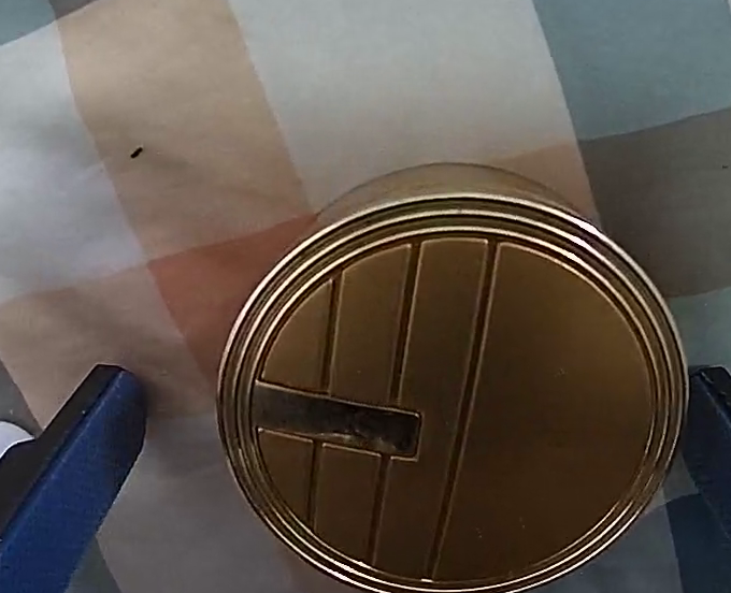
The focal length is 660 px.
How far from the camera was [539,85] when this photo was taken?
8.8cm

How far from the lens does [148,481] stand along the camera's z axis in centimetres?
12.1

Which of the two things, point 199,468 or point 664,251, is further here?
point 199,468

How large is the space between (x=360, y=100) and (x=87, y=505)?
2.99 inches

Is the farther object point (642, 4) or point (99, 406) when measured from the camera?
point (99, 406)

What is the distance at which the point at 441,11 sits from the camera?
86mm

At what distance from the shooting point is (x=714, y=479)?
0.303 feet

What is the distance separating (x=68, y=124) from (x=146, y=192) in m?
0.018

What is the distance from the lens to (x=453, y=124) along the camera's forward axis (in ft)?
0.300

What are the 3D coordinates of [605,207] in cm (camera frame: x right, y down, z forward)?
(3.6, -1.2, 9.3)

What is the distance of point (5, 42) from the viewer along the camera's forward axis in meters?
0.095

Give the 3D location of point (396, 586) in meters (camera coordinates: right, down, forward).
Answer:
(0.004, 0.045, 0.095)

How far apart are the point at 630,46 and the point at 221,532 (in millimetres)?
112

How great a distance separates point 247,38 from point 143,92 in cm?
1.9

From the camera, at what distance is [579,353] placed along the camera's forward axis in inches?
3.17

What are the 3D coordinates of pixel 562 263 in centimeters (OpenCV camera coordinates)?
(2.4, -0.4, 7.8)

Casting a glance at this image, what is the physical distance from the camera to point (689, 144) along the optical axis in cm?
8.7

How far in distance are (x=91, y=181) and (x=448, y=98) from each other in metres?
0.059

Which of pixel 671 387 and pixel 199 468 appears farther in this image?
pixel 199 468

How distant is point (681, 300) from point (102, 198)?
0.094 m

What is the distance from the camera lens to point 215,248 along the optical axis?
0.103 meters
